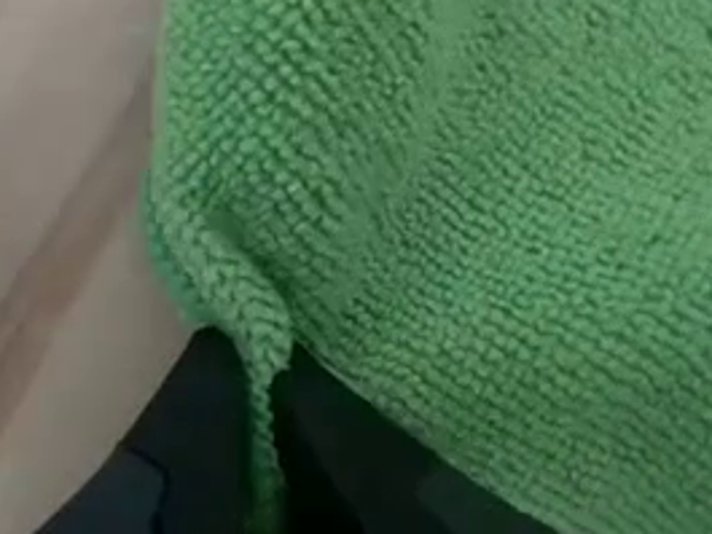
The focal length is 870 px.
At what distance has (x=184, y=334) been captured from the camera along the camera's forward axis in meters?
0.108

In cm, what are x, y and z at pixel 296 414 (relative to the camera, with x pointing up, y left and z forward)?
(-1.4, 0.6, 8.5)

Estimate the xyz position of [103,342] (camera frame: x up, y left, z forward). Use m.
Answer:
(-0.010, 0.032, 0.106)

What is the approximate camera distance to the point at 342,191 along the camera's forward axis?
0.107 meters

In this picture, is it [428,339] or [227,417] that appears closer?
[227,417]

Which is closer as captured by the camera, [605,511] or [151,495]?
[151,495]

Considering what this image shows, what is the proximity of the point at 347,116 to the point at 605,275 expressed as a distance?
0.132 feet

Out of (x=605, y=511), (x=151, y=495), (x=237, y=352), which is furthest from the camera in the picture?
(x=605, y=511)

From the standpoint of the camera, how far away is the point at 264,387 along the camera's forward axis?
9.2 centimetres

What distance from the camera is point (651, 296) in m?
0.121

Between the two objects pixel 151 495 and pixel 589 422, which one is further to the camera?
pixel 589 422

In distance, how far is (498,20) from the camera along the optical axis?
0.392ft

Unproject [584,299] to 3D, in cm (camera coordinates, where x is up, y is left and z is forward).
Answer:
(-0.4, -2.8, 11.9)

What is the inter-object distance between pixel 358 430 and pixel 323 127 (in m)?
0.039

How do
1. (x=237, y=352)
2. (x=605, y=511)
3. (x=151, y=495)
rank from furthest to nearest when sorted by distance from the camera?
(x=605, y=511) → (x=237, y=352) → (x=151, y=495)

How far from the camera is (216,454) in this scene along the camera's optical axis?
73mm

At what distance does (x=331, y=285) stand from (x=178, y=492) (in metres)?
0.048

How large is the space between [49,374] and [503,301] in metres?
0.058

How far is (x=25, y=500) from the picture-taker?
0.333ft

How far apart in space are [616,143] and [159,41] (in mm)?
63

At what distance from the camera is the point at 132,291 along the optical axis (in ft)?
0.351

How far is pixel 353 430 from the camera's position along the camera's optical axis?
0.081 meters

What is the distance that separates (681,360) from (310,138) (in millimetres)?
56
